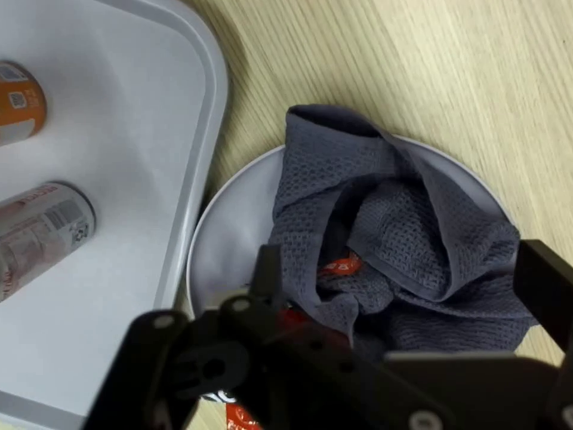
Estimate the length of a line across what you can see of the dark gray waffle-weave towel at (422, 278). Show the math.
Real size ≈ 20.8 cm
Edge pixels: (282, 173), (514, 347)
Apparent size = √((514 − 282)² + (347 − 173)²) = 290 px
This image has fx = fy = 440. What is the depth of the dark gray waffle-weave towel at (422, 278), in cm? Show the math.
Distance = focal length × real size / apparent size = 440 × 20.8 / 290 = 31.6 cm
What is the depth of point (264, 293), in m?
0.121
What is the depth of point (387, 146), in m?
0.280
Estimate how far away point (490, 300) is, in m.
0.315
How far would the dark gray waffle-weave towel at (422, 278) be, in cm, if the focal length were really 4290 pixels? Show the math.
Distance = focal length × real size / apparent size = 4290 × 20.8 / 290 = 307.7 cm
